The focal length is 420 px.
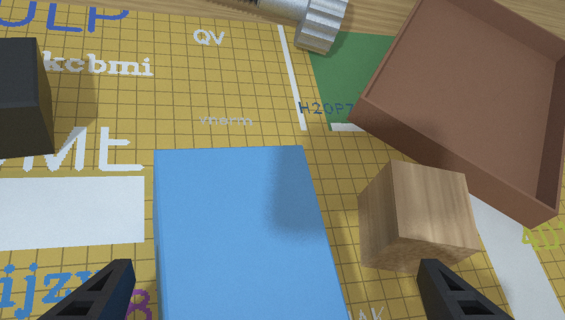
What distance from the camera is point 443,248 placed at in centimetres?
17.5

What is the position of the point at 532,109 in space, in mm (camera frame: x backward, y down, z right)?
(-291, -35, 173)

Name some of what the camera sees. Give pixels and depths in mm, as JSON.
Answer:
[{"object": "block", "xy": [415, 218], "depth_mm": 174}, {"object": "tray", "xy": [476, 103], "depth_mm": 279}]

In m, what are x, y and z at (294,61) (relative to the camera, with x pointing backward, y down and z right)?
(-0.259, -0.060, 0.007)

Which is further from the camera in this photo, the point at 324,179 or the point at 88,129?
the point at 324,179

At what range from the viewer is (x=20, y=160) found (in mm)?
182

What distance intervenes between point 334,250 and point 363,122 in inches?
3.11

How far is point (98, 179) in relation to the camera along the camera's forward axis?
0.187 metres

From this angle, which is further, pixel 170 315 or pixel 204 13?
pixel 204 13

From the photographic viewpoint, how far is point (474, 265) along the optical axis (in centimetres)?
21.4

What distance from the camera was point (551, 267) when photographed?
0.743ft

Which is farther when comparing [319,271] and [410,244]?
[410,244]

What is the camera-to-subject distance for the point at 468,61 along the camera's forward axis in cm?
30.2

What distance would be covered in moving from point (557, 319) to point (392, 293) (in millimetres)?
90

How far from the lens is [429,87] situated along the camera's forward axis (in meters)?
0.275

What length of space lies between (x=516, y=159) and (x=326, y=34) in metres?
0.140

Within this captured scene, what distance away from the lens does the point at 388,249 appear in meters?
0.178

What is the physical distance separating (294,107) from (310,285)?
13.2cm
